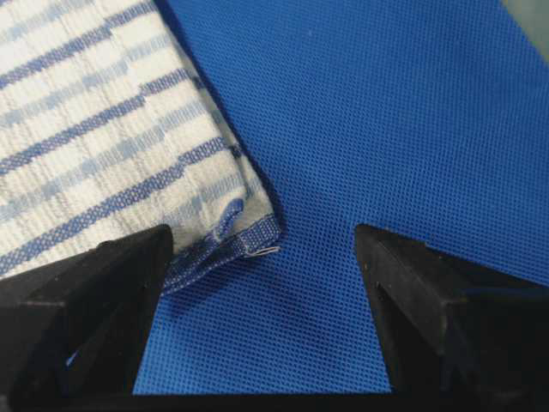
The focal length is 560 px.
Tell me the distance from the viewpoint to the spot at pixel (95,74).
18.4 cm

Along the viewing direction, how far away is the spot at pixel (109,48)?
18.6 cm

Is the spot at pixel (479,18) farther from the camera than the spot at pixel (45,249)? True or false?
True

How much is the distance from the spot at pixel (272,157) to the spot at pixel (479,18)?
9.0 cm

Next, the distance between the spot at pixel (45,249) and the spot at pixel (95,74).
6.0 cm

Could you estimate how far the spot at pixel (272,157) is from the camera?
18.3 cm

